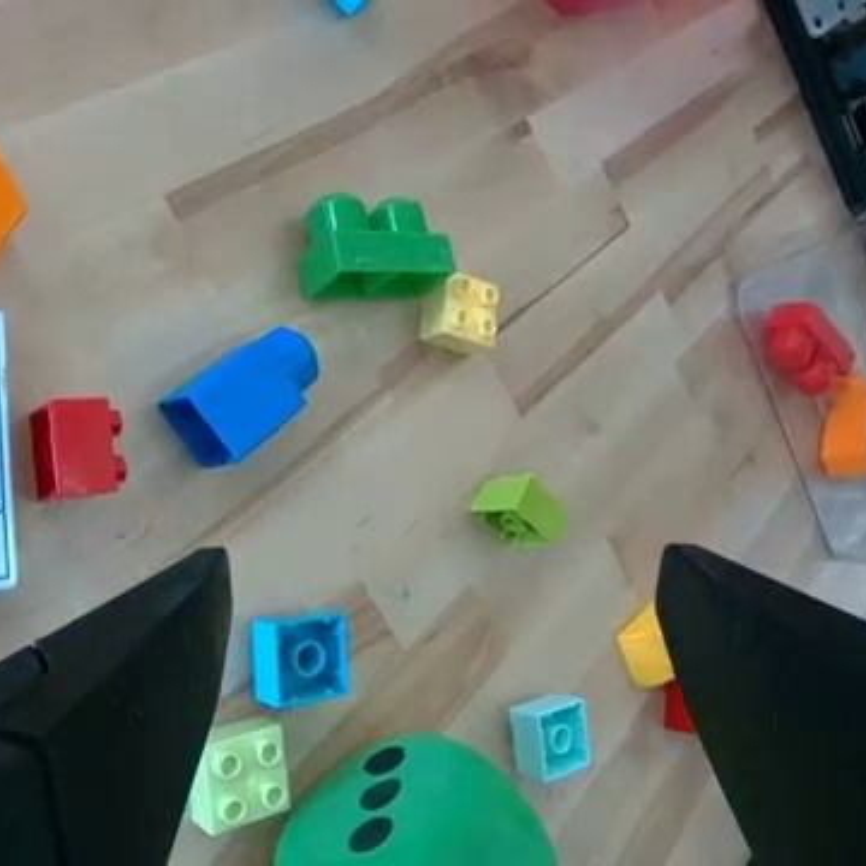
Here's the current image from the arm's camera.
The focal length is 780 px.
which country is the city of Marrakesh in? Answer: Morocco
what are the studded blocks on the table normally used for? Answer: building things in play
Can you estimate how long the blue brick @ x=236, y=393 is? In meters, please. Digits only. Answer: 0.061
Any idea how wide the blue brick @ x=236, y=393 is? In meters, please. Digits only. Answer: 0.034
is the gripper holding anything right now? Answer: No, the jaws are open with nothing gripped between them.
What's the distance from my viewpoint to the small red brick @ x=75, y=446? In meters, please. Digits only. Answer: 0.253
Let me know the depth of the blue brick @ x=236, y=393. In meters, please. Digits only. Answer: 0.285
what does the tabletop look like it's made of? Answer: wood
